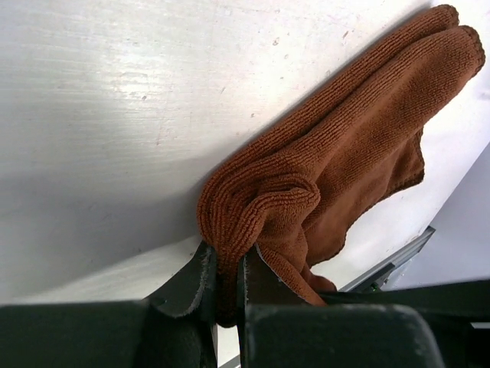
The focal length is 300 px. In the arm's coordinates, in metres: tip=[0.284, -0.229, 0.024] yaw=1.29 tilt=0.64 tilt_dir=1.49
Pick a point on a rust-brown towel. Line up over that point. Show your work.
Rust-brown towel: pixel (344, 153)
Going straight down, the gripper lands at: (219, 219)
Error right in the image ~ 0.075 m
Error up in the image ~ 0.019 m
Image right, in the arm's axes = (cos(yaw), sin(yaw)) = (cos(1.29), sin(1.29)) = (0.277, 0.961)
Image up, in the arm's axes = (-sin(yaw), cos(yaw)) = (-0.961, 0.277)
Move = error right * image right + error up * image up = 0.075 * (0.277, 0.961) + 0.019 * (-0.961, 0.277) = (0.003, 0.077) m
New position = tip + move = (0.284, -0.229) + (0.003, 0.077) = (0.287, -0.152) m
Distance to move = sqrt(0.003**2 + 0.077**2) = 0.077 m
Lined up to begin with (within 0.02 m)? 0.077 >= 0.02, so no
